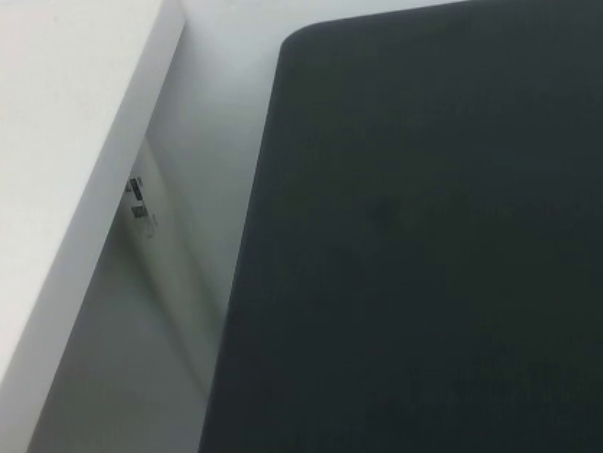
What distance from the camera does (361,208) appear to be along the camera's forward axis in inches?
17.69

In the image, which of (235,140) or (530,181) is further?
(235,140)

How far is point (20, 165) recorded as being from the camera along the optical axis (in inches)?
19.08

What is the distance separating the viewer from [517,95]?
489 mm

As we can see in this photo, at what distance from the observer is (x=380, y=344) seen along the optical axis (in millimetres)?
385

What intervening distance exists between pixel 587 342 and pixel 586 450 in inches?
1.98

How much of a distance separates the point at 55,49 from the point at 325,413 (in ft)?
1.075

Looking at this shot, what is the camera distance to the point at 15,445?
38.1cm

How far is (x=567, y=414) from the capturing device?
1.114ft

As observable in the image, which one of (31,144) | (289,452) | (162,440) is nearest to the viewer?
(289,452)

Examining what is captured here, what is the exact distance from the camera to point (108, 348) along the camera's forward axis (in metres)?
0.755

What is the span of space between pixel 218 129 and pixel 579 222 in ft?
1.066

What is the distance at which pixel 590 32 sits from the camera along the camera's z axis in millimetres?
520

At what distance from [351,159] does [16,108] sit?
202mm

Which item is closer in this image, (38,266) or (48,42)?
(38,266)

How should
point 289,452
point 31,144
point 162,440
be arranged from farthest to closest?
point 162,440, point 31,144, point 289,452

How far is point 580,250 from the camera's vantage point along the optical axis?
0.396 m

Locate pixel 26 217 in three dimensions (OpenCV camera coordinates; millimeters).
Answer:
(-136, -5, 448)

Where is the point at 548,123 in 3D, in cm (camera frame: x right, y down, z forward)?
(13.3, -5.6, 46.5)

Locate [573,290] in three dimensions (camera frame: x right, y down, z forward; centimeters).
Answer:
(12.0, 2.8, 38.0)

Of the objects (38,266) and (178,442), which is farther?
(178,442)

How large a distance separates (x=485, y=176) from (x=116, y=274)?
359 millimetres

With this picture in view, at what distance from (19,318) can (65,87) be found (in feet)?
0.611
